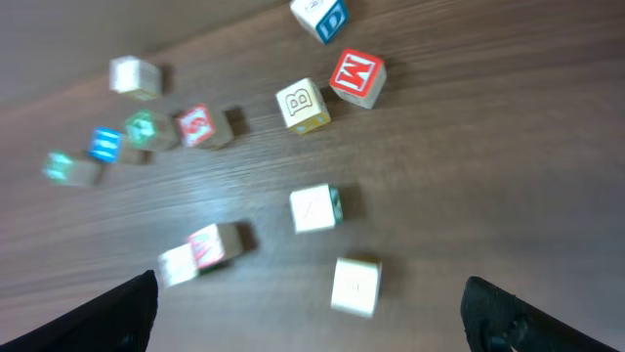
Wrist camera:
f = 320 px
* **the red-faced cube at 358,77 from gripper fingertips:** 0.177 meters.
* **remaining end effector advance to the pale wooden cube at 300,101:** 0.176 meters.
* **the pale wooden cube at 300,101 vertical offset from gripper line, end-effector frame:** 0.021 meters up.
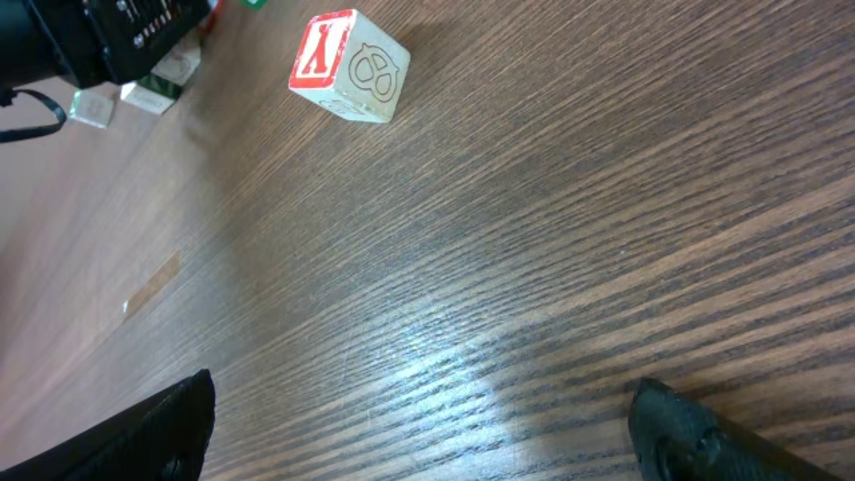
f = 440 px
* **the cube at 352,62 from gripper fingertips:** 0.116 meters.
